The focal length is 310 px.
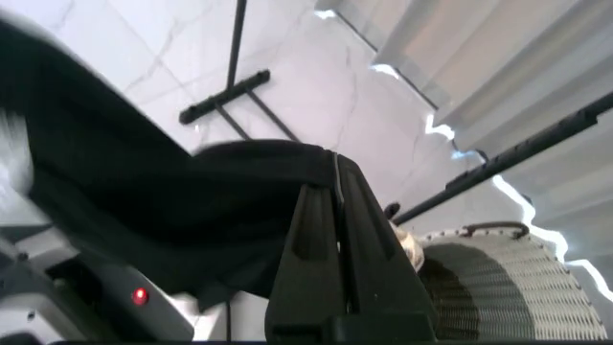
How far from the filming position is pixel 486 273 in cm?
85.5

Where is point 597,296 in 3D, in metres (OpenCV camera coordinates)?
(1.187, 0.503, 1.242)

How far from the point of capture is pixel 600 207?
1.095m

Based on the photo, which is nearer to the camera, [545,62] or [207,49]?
[545,62]

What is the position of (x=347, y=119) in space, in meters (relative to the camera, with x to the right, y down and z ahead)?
(0.174, -0.223, 1.289)

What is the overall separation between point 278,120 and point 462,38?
2.476 feet

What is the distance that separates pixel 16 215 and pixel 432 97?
1.497 m

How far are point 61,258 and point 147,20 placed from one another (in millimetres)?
969

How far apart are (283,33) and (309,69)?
216mm

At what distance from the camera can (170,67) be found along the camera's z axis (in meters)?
1.136

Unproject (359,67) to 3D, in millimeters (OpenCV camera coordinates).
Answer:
(250, -485, 1421)

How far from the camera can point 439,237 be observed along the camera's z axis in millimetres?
635

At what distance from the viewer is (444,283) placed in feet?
3.151

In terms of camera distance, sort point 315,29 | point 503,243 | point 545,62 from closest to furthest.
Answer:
point 503,243
point 545,62
point 315,29

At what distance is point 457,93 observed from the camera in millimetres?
1276

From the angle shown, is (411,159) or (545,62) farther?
(411,159)

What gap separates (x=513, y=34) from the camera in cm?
102.7

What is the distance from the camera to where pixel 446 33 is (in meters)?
1.179

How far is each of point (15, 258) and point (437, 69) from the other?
139.3 cm

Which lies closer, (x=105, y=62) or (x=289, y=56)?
(x=105, y=62)

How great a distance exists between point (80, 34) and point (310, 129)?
0.879 meters

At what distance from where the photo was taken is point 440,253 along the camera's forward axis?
34.21 inches

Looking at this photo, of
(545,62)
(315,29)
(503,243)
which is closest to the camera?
(503,243)
